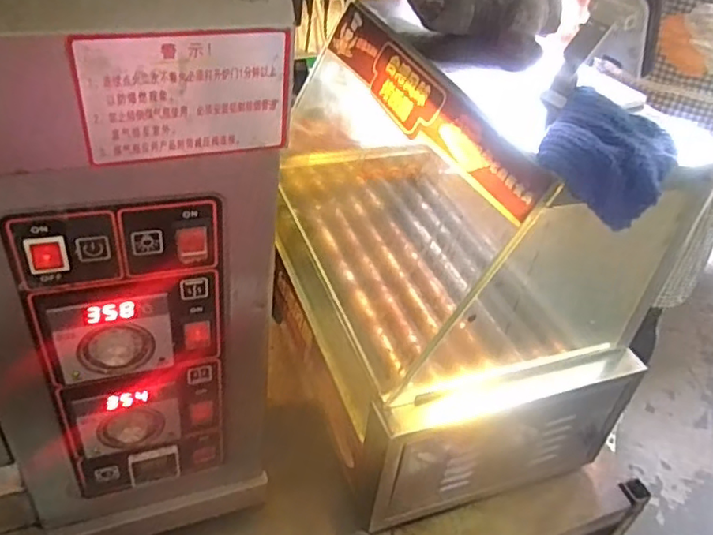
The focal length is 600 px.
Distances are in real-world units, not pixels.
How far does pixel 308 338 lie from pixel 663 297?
906 mm

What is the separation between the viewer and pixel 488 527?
30.63 inches

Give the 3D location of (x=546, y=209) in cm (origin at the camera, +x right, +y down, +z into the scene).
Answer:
(16.7, -5.2, 53.8)

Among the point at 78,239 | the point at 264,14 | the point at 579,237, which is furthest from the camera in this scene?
the point at 579,237

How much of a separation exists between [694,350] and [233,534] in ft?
6.04

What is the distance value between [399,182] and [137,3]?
708 mm

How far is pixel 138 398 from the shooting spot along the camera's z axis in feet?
1.81

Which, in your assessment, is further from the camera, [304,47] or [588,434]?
[304,47]

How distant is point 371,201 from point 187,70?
645 mm

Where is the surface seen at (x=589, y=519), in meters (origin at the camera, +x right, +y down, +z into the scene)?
(0.298, 0.323, 0.800)

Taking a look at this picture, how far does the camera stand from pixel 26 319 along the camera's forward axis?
0.46 m

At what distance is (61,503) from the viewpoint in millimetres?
628

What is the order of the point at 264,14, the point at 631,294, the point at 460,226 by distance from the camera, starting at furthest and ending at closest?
1. the point at 460,226
2. the point at 631,294
3. the point at 264,14

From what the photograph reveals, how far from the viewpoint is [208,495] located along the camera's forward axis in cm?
70.8

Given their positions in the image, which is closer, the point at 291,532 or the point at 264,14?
the point at 264,14

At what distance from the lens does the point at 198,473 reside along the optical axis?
66.7cm

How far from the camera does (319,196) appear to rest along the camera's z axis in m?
0.99

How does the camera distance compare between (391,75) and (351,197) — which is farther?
(351,197)

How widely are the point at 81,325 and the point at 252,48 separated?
25.8cm

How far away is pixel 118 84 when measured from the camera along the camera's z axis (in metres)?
0.35

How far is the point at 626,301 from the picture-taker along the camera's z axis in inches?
27.01

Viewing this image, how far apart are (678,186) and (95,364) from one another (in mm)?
552

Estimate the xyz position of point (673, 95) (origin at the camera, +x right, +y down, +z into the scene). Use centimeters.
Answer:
(57.9, -31.5, 111.6)
